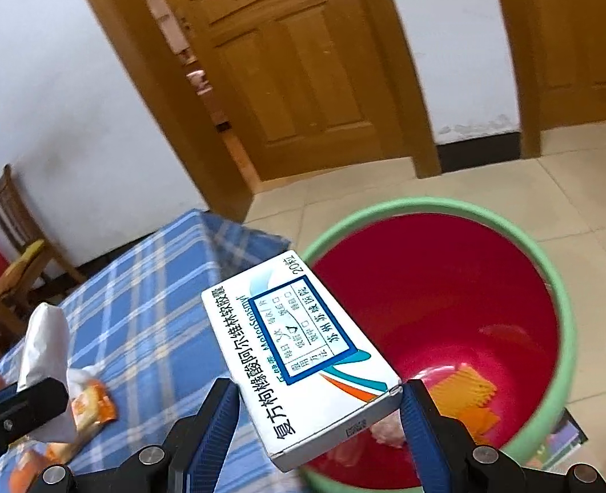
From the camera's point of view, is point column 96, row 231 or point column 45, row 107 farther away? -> point column 96, row 231
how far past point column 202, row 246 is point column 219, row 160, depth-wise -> 1.14 m
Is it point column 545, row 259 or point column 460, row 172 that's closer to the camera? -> point column 545, row 259
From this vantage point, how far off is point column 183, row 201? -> 1.54 m
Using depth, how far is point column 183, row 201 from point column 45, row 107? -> 0.86 m
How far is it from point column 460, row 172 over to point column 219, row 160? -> 1.02 m
